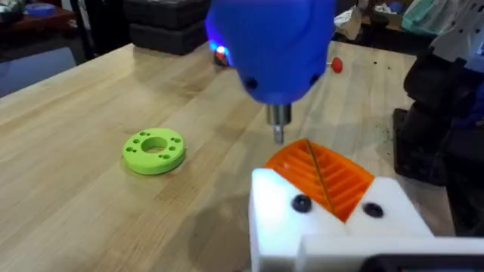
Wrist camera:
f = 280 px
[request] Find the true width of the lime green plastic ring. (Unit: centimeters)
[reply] Probably around 8.7 centimeters.
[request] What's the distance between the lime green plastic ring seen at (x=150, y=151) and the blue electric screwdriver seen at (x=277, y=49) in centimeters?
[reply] About 36.0 centimeters apart.
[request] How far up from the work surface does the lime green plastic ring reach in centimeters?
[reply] It stands 2.1 centimeters high.
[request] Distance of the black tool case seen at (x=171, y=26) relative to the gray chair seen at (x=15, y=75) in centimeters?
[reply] 100.3 centimeters or so.
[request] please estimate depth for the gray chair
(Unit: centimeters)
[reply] 124.2 centimeters.
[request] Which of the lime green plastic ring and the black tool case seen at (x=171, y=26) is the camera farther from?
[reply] The black tool case sits farther back.
